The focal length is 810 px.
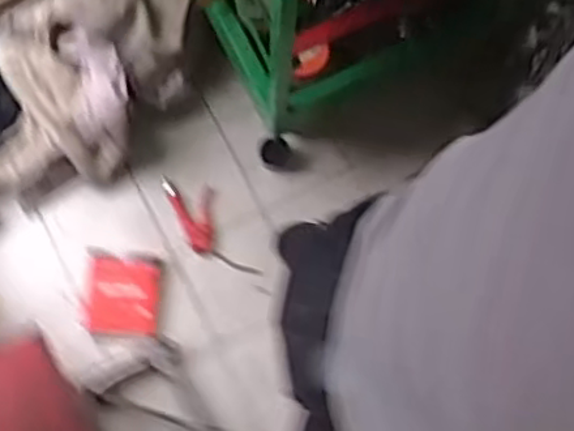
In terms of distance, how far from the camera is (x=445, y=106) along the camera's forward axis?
1.491 m

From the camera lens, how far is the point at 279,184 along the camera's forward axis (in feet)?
5.080

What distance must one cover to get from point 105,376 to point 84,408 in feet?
0.217

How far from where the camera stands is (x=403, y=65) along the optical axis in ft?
4.716

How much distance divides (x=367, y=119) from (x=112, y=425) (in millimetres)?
719

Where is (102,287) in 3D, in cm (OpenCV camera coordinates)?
(-34.3, 13.5, 149.0)

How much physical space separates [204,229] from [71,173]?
277 millimetres

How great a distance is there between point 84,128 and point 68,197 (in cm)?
14.3

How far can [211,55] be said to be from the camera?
1539 mm

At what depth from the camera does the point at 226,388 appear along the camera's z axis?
1.482 m

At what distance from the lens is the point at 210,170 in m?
1.536

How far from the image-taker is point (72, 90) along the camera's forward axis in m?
1.489

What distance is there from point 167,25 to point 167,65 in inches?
2.91

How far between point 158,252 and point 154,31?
408mm

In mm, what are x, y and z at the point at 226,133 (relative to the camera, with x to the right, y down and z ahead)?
(-116, -156, 1547)

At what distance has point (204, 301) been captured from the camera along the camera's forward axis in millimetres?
1503

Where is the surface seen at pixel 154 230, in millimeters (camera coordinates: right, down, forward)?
(-249, 28, 1515)

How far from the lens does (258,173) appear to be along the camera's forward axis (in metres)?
1.547
